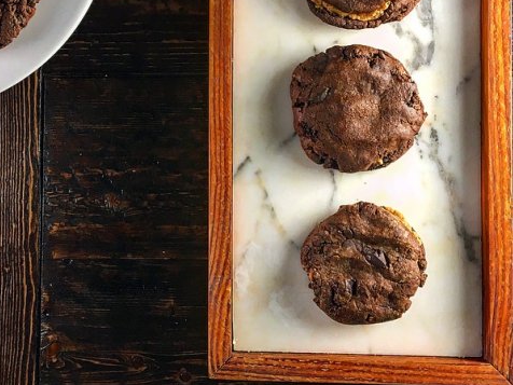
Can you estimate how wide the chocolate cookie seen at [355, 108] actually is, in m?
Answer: around 0.085 m
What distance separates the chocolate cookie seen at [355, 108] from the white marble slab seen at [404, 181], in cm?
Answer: around 6.3 cm
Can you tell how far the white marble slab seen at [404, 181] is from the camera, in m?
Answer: around 0.723 m
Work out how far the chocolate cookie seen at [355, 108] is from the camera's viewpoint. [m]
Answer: around 0.700 m
